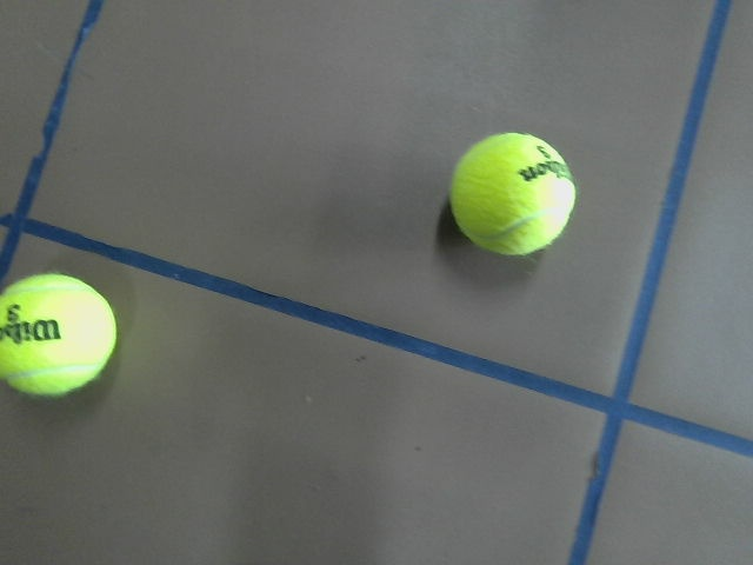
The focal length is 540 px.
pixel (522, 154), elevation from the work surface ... 0.062 m
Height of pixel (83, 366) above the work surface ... 0.044 m
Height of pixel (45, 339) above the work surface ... 0.060 m
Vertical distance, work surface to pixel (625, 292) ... 0.000 m
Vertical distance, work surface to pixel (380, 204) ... 0.000 m
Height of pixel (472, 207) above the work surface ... 0.051 m
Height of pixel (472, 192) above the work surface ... 0.053 m
